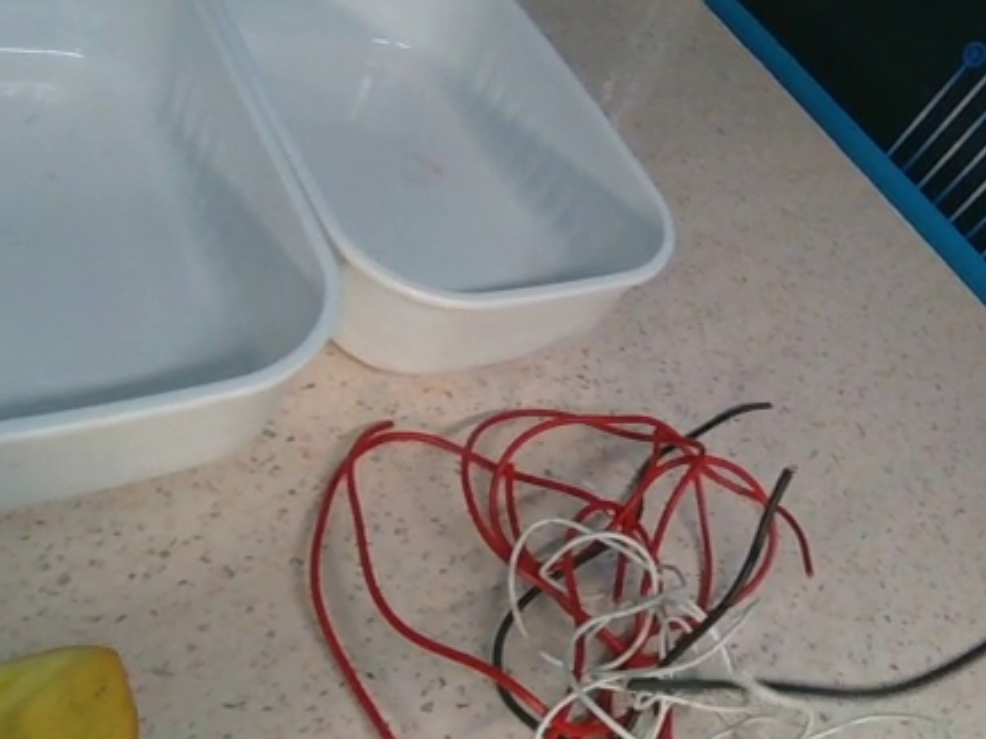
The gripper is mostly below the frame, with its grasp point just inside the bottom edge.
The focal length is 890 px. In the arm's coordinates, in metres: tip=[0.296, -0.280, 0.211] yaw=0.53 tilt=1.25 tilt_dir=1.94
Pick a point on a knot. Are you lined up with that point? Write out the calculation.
Knot: pixel (627, 676)
Going straight down, the gripper lands: below the image
Gap right in the image ~ 0.102 m
Gap up in the image ~ 0.092 m
Image right, in the arm's axes = (cos(yaw), sin(yaw)) = (cos(0.53), sin(0.53)) = (0.863, 0.506)
Image up, in the arm's axes = (-sin(yaw), cos(yaw)) = (-0.506, 0.863)
Move = gap right * image right + gap up * image up = 0.102 * (0.863, 0.506) + 0.092 * (-0.506, 0.863) = (0.041, 0.131) m
Goal = tip + move = (0.296, -0.280) + (0.041, 0.131) = (0.337, -0.149) m
Length of the move = sqrt(0.041**2 + 0.131**2) = 0.137 m
Lined up (within 0.02 m)? 0.137 >= 0.02, so no
